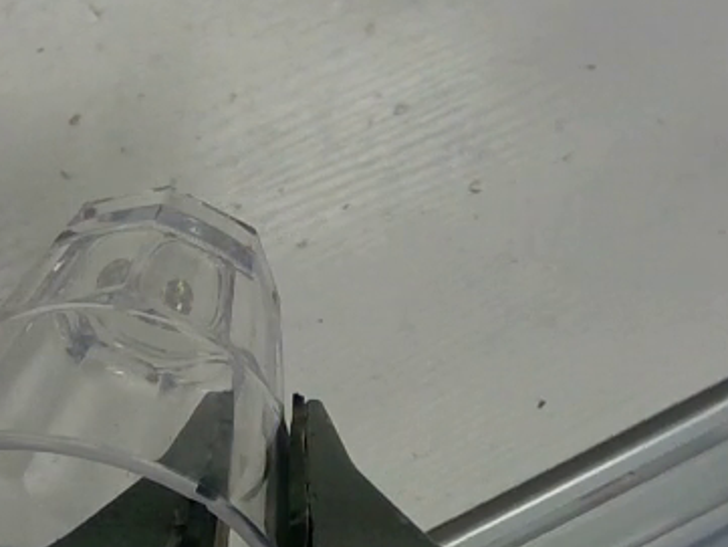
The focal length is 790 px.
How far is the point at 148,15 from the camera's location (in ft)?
0.705

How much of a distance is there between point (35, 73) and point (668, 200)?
20.4cm

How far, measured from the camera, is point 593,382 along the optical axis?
11.42 inches

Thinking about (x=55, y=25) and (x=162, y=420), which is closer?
(x=162, y=420)

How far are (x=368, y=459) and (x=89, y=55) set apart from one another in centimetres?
15.9

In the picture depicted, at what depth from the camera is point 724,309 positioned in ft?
0.966

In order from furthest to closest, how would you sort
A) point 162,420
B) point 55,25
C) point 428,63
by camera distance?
point 428,63
point 55,25
point 162,420

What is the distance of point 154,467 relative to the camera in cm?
9.3

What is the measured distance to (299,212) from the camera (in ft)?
0.796

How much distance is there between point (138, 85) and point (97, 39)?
1.6cm

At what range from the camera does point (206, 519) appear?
9.3 cm

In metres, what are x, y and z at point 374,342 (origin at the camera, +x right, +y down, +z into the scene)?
(0.003, 0.023, 0.262)

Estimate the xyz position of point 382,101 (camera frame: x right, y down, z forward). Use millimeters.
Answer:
(5, -51, 239)

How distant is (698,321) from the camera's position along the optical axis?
0.962ft

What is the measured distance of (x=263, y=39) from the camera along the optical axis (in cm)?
22.5

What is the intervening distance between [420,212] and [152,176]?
3.30 inches

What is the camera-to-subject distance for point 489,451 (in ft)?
0.944

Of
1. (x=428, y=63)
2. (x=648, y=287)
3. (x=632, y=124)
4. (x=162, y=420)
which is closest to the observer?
(x=162, y=420)

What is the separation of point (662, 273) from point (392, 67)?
122 mm

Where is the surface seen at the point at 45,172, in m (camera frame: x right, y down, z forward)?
(-0.091, -0.029, 0.219)

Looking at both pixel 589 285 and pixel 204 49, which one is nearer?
pixel 204 49

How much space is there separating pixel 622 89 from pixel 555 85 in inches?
0.90

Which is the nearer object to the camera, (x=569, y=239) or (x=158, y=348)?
(x=158, y=348)
